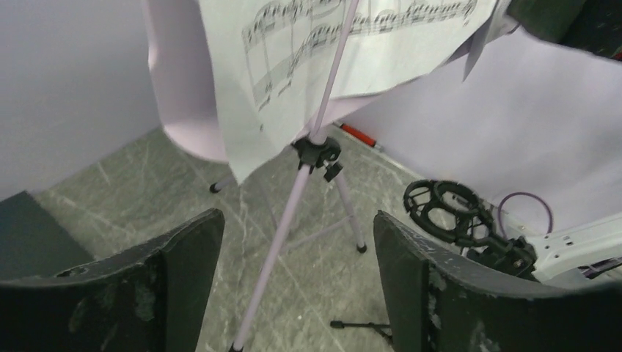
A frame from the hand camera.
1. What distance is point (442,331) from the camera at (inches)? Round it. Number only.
3
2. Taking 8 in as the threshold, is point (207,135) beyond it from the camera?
No
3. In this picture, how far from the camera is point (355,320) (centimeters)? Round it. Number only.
54
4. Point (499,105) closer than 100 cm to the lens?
Yes
